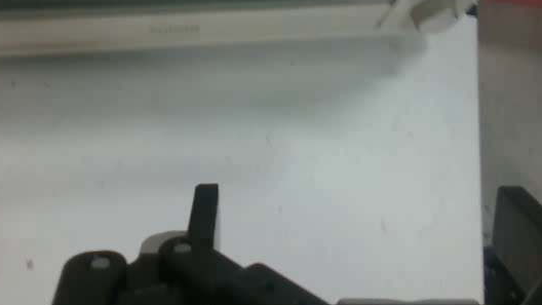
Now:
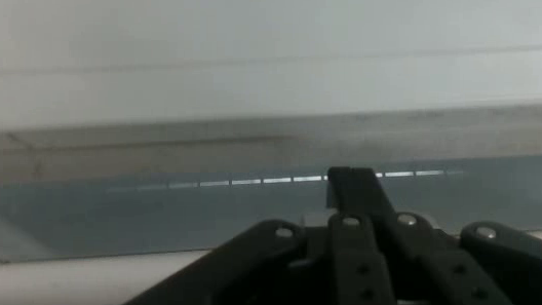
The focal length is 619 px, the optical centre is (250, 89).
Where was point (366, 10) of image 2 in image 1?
out of view
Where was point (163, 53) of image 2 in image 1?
out of view
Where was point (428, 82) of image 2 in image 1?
out of view
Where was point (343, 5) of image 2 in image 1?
out of view
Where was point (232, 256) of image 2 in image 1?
on the gripper
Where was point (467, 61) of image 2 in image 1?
out of view
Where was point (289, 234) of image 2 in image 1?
on the gripper
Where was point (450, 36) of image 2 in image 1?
out of view
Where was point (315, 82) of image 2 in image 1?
out of view
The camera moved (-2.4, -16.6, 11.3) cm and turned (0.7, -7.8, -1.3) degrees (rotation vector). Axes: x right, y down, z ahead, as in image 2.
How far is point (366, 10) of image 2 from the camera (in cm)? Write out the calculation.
Match in image 1: out of view, so can't triangulate
Depth ≈ 23.1 cm
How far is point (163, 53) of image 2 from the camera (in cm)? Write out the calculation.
Match in image 1: out of view, so can't triangulate
Depth ≈ 22.1 cm
